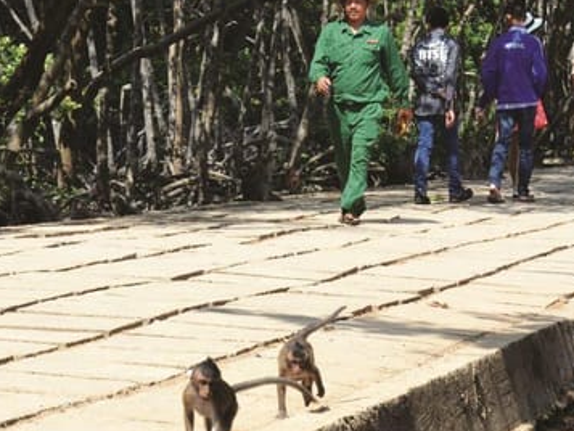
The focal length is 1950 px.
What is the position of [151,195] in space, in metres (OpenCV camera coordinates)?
(-1.33, -0.20, 19.16)

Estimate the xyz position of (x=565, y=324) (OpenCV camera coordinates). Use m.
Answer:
(1.25, 0.49, 8.83)

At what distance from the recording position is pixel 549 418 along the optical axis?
8.21 meters

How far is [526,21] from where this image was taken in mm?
17016

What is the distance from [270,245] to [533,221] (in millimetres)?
3394

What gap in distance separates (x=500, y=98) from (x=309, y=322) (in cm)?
863

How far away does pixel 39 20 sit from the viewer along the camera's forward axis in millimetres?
18071

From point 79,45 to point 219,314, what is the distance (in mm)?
9895

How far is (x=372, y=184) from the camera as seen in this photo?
77.5ft

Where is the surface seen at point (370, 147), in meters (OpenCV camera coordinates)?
(0.60, -0.49, 14.00)

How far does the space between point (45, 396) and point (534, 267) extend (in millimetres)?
5472

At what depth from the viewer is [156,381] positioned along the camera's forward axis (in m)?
6.74

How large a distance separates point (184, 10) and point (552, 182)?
210 inches

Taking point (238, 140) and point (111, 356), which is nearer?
point (111, 356)

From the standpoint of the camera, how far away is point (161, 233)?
1318cm

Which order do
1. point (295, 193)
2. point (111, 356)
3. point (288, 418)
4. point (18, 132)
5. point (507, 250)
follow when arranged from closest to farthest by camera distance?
point (288, 418)
point (111, 356)
point (507, 250)
point (18, 132)
point (295, 193)

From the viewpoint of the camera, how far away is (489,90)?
17.0 m

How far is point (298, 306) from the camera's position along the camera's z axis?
910 centimetres

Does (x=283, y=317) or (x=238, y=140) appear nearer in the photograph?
(x=283, y=317)

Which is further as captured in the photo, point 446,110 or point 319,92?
point 446,110

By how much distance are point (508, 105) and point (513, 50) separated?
500 mm

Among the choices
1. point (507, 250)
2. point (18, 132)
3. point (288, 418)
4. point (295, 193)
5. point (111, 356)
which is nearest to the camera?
point (288, 418)

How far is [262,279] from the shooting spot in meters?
10.3
